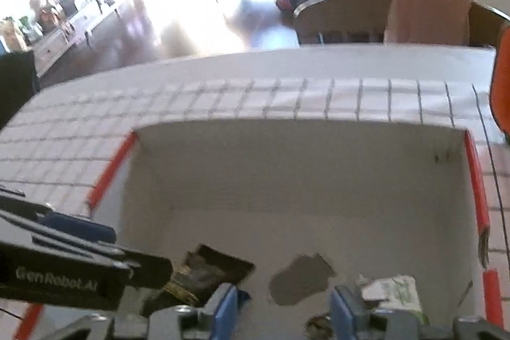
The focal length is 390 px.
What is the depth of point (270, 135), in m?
0.304
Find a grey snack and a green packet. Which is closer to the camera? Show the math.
Grey snack: at (300, 278), depth ≈ 32.1 cm
Green packet: at (391, 288), depth ≈ 28.0 cm
Compare the depths: 28.0 < 32.1
Closer: green packet
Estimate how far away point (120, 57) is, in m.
2.673
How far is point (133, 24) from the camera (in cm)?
314.6
